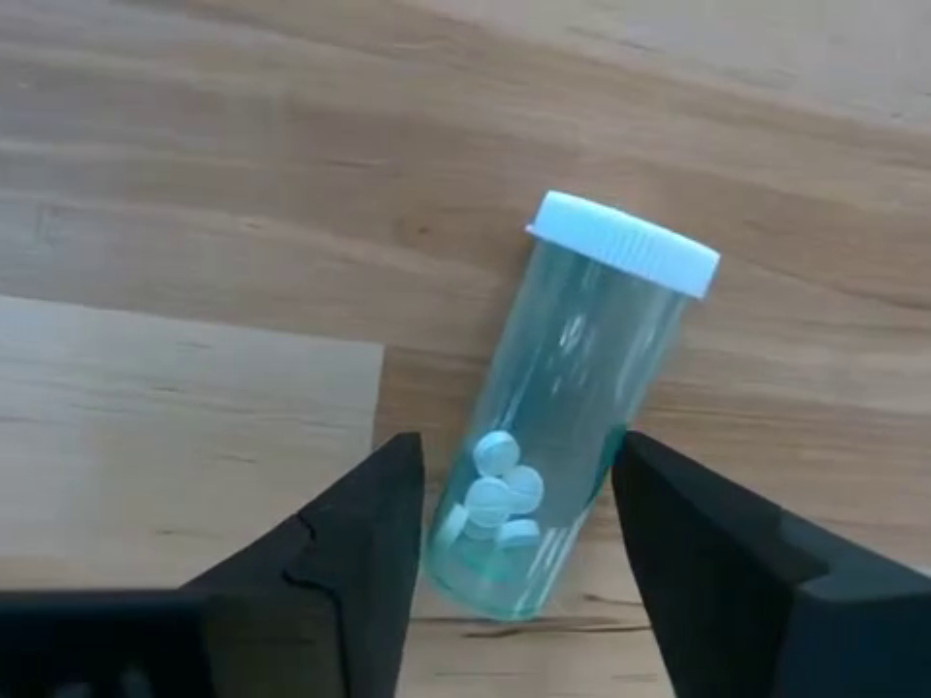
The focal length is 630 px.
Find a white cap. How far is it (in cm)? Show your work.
Location: (621, 241)
Edges: (540, 210), (712, 276)
Size in the image = √((712 − 540)² + (276 − 210)²) = 184 px
Actual size ≈ 2.7 cm
Distance = focal length × actual size / size in the image = 630 × 2.7 / 184 = 9.2 cm
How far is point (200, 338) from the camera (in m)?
0.102
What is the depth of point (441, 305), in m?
0.107
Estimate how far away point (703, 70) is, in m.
0.105
